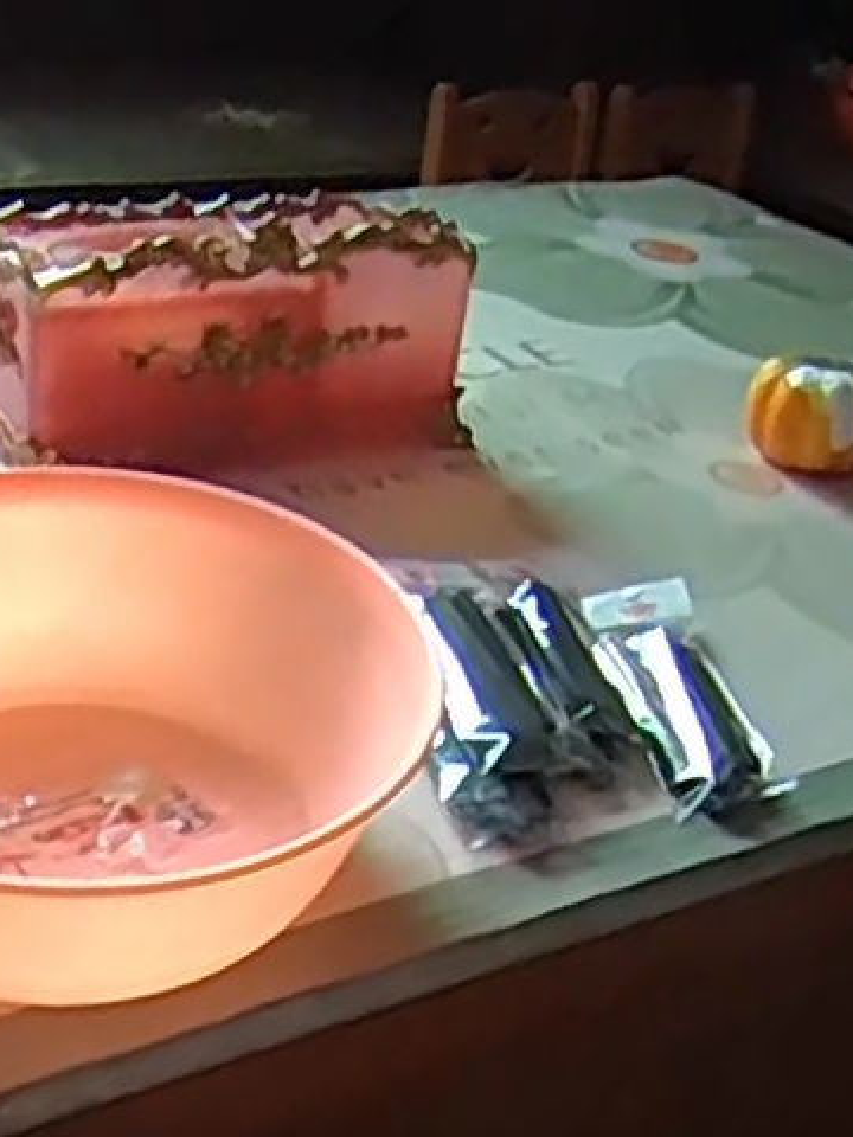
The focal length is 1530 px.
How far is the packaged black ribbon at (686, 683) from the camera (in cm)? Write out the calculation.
Endpoints: (626, 586), (739, 805)
Actual size ≈ 10.7 cm
Apparent size = √((739 − 626)² + (805 − 586)²) = 246 px
Depth = focal length × actual size / apparent size = 1530 × 10.7 / 246 = 66.5 cm
